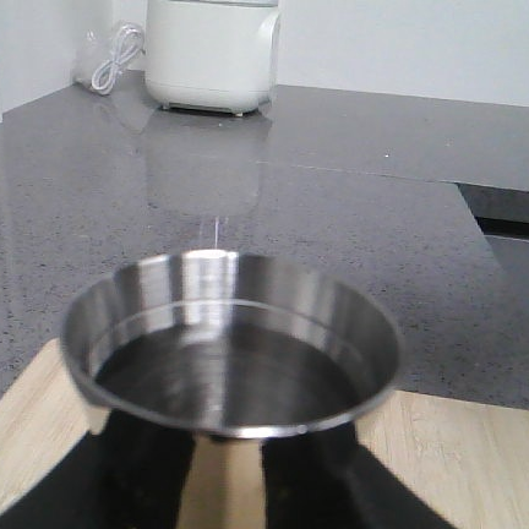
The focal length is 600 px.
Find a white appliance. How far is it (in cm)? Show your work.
Location: (210, 48)
Endpoints: (146, 57), (276, 57)
Apparent size = 276 − 146 = 130 px
Actual size ≈ 20.5 cm
Distance from the camera = focal length × actual size / apparent size = 600 × 20.5 / 130 = 94.6 cm
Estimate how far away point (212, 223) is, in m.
0.563
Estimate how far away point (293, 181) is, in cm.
69.4
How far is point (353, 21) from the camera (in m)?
1.190
